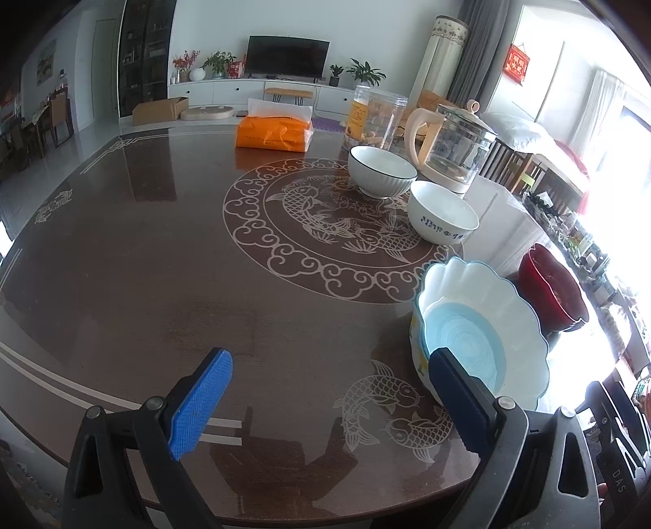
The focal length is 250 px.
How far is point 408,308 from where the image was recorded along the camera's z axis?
0.253 metres

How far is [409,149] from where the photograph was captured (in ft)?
1.542

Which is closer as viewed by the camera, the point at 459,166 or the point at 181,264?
the point at 181,264

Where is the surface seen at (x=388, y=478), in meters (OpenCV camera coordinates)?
(0.045, 0.151, 0.143)

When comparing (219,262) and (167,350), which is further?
(219,262)

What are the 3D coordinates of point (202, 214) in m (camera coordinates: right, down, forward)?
(-0.160, -0.083, 0.281)

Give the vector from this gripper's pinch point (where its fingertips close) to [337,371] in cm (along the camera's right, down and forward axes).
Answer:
(0.7, 4.0, 6.5)

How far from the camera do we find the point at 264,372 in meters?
0.182

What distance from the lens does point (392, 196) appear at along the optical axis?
363 mm

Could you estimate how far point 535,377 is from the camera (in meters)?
0.174

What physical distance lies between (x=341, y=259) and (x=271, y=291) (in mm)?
89

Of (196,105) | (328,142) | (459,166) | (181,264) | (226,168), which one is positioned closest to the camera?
(181,264)

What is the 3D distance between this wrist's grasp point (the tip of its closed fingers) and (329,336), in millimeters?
86

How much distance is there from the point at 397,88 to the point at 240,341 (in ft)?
10.179

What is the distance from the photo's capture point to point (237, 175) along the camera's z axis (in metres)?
0.354

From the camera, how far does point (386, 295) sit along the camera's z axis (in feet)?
0.848

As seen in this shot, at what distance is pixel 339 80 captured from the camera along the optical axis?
83.04 inches

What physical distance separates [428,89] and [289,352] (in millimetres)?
2936

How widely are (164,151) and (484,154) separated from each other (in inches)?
27.24

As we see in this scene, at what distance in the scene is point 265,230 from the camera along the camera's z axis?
284 millimetres

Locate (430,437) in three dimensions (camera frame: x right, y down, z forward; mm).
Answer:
(85, 133, 168)

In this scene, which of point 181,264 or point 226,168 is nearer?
point 181,264

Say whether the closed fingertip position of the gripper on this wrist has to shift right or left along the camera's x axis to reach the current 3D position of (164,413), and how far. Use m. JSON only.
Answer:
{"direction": "left", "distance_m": 0.053}

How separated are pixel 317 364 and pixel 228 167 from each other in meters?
0.347

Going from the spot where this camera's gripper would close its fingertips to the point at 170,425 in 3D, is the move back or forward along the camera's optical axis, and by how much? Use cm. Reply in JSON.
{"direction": "back", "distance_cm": 7.5}

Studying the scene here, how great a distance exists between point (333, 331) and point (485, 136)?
0.509 metres

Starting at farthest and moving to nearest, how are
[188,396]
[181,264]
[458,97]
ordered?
[458,97] → [181,264] → [188,396]
